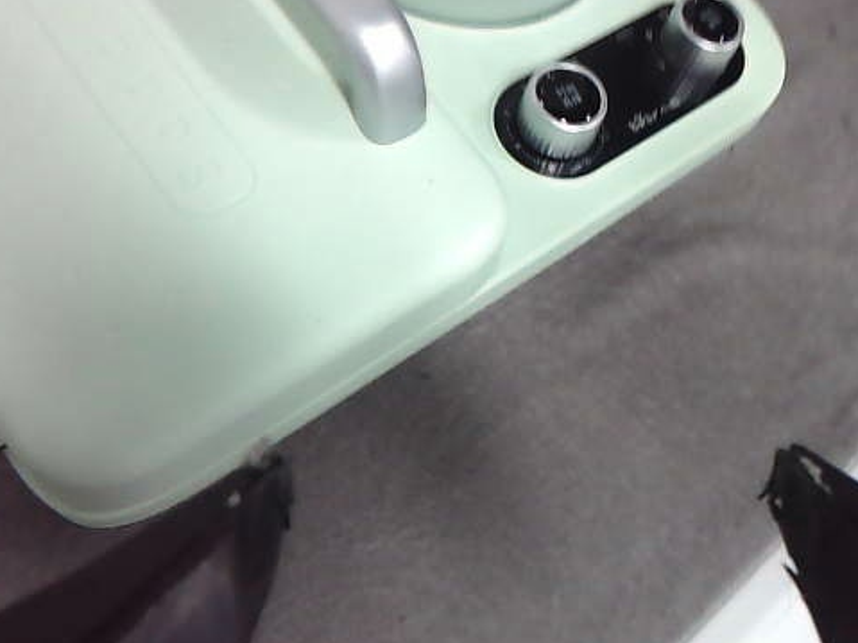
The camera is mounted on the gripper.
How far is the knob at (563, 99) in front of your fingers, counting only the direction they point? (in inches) roughly 8.5 inches
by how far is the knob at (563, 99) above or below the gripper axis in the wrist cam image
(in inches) up 1.0 inches
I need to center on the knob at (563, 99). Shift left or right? right
